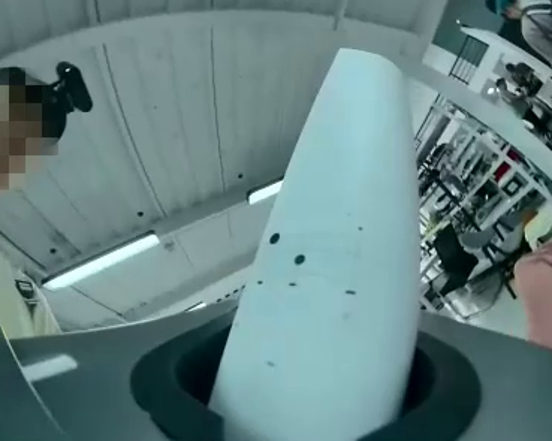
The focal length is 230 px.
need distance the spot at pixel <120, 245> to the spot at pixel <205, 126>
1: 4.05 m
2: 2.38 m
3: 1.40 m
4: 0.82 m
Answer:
3
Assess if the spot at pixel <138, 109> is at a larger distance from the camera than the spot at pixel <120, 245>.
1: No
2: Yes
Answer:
1
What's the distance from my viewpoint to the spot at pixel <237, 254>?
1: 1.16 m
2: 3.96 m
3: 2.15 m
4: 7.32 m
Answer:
2
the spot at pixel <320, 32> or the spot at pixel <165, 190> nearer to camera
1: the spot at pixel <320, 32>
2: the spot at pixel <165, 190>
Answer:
1
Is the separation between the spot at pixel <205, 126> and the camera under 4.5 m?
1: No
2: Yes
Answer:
2
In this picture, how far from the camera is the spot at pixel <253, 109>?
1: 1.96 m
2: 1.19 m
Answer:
1
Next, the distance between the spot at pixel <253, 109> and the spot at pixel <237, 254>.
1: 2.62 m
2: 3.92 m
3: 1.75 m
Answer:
1
